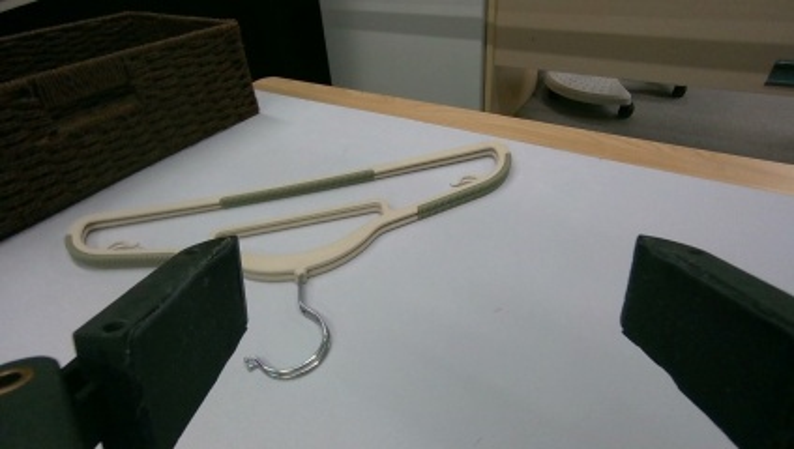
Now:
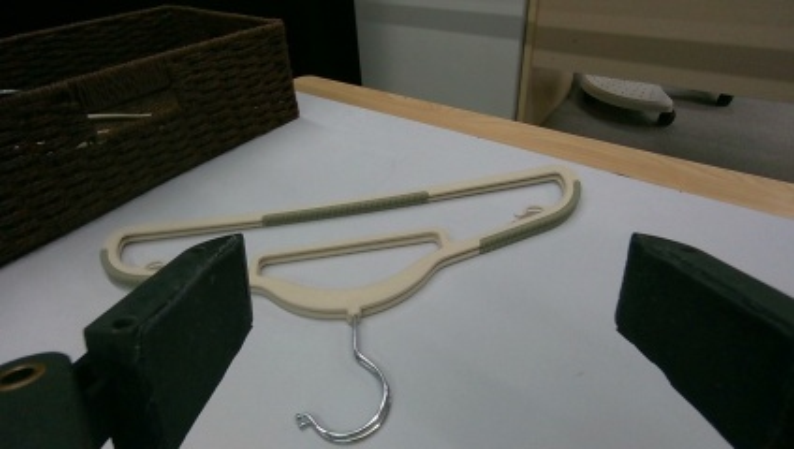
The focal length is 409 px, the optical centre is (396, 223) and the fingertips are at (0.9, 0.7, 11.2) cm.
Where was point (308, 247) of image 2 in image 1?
[260, 222]
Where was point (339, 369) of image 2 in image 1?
[285, 320]
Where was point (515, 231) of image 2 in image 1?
[450, 197]
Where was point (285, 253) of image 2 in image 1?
[240, 228]
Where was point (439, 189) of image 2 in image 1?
[383, 167]
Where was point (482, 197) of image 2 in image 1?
[424, 172]
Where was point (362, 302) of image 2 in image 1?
[308, 263]
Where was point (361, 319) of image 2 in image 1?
[307, 279]
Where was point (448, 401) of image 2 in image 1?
[381, 339]
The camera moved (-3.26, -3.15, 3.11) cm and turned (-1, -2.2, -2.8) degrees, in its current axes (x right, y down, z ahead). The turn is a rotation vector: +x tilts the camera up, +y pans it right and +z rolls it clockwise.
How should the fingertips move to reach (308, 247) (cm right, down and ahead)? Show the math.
Match in image 1: (260, 222)
Lens distortion: small
With the camera's turn undone = (260, 222) rotated by (1, 2.2, 2.8) degrees = (278, 209)
Disparity in y = 209 - 247 = -38 px
Pixels from centre = 209 - 223 = -14 px
Depth = (focal length * move down - pixels from centre * move ahead) / disparity = (409 * (-3.15) - (-14) * 3.11) / (-38) = (-1288.35 - (-43.54)) / (-38) = -1244.81 / (-38) = 32.8 cm
Right of the camera = (x - centre x) * depth / focal length = (308 - 396) * 32.8 / 409 = -7.1 cm
Down from the camera = (y - centre y) * depth / focal length = (247 - 223) * 32.8 / 409 = 1.9 cm
Offset = (right, down, depth) - fingertips = (-7.1, 1.9, 32.8) - (0.9, 0.7, 11.2) = (-8.0, 1.2, 21.6) cm
If I closed now, would that point be between the fingertips? no
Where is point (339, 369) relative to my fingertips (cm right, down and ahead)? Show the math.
Match in image 1: (285, 320)
Lens distortion: small
With the camera's turn undone = (285, 320) rotated by (1, 2.2, 2.8) degrees = (298, 307)
Disparity in y = 307 - 369 = -62 px
Pixels from centre = 307 - 223 = 84 px
Depth = (focal length * move down - pixels from centre * move ahead) / disparity = (409 * (-3.15) - 84 * 3.11) / (-62) = (-1288.35 - 261.24) / (-62) = -1549.59 / (-62) = 25.0 cm
Right of the camera = (x - centre x) * depth / focal length = (339 - 396) * 25.0 / 409 = -3.5 cm
Down from the camera = (y - centre y) * depth / focal length = (369 - 223) * 25.0 / 409 = 8.9 cm
Offset = (right, down, depth) - fingertips = (-3.5, 8.9, 25.0) - (0.9, 0.7, 11.2) = (-4.4, 8.2, 13.8) cm
If I closed now, would that point be between the fingertips? no
